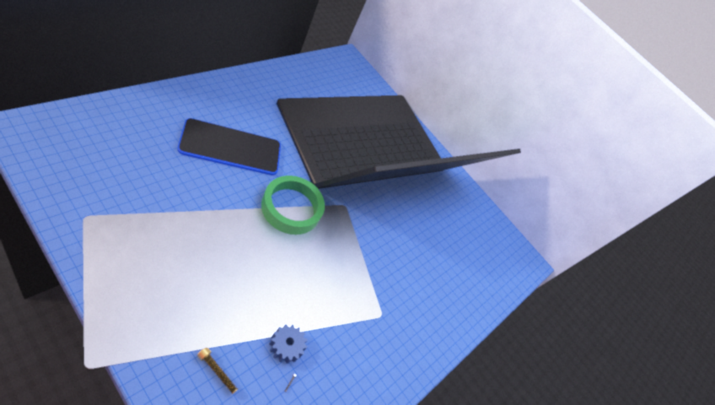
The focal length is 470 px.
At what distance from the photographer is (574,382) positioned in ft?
6.457

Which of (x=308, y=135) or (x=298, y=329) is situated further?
(x=308, y=135)

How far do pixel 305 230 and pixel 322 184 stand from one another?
0.086 metres

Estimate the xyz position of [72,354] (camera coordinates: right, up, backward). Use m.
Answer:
(-0.817, -0.437, -1.339)

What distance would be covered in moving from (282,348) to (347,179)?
0.256 metres

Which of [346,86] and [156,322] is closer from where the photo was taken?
[156,322]

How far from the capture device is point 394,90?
1.046 meters

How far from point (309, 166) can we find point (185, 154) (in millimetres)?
200

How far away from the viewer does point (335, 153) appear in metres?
0.848

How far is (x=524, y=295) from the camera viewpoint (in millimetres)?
844

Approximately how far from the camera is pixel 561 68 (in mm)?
770

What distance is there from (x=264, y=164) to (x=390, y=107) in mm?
338

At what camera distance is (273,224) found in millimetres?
718

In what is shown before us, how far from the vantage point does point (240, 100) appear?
850 millimetres

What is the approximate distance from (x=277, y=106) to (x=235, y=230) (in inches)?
11.25

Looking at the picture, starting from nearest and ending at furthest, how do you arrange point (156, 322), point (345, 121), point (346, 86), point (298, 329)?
point (156, 322) < point (298, 329) < point (345, 121) < point (346, 86)

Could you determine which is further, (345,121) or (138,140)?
(345,121)

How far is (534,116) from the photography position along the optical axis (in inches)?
32.72

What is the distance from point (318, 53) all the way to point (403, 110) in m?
0.224

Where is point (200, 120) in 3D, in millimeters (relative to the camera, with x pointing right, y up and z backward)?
(-263, 137, -779)

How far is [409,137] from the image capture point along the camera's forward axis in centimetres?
95.3

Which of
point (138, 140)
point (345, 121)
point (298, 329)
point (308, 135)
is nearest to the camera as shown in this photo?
point (298, 329)

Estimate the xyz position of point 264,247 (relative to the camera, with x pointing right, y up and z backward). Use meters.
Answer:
(-0.139, -0.067, -0.697)
